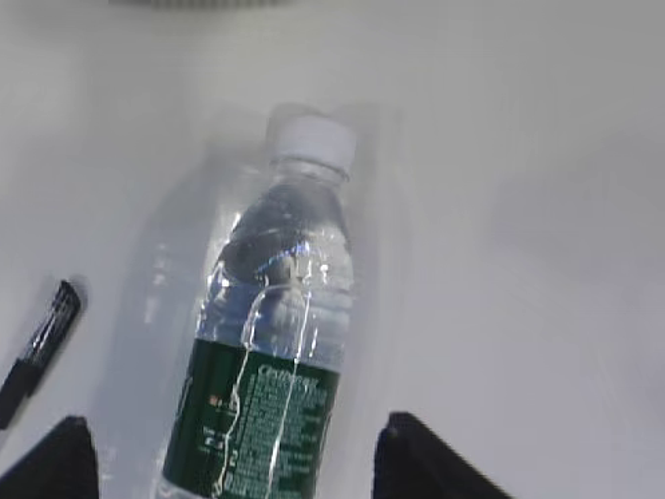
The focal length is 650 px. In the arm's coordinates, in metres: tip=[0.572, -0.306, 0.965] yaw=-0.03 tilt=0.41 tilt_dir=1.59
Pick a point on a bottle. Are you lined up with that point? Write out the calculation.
Bottle: pixel (270, 388)
Where the gripper would land: (233, 359)
Gap right in the image ≈ 0.013 m
Gap up in the image ≈ -0.011 m
Image right, in the arm's axes = (cos(yaw), sin(yaw)) = (cos(-0.03), sin(-0.03)) = (1.000, -0.030)
Image up, in the arm's axes = (-sin(yaw), cos(yaw)) = (0.030, 1.000)
Move = gap right × image right + gap up × image up = 0.013 × (1.000, -0.030) + (-0.011) × (0.030, 1.000) = (0.013, -0.011) m
New position = tip + move = (0.572, -0.306) + (0.013, -0.011) = (0.585, -0.317) m
Distance to move = √(0.013² + (-0.011)²) = 0.017 m
Lined up (within 0.02 m)? 0.017 < 0.02, so yes
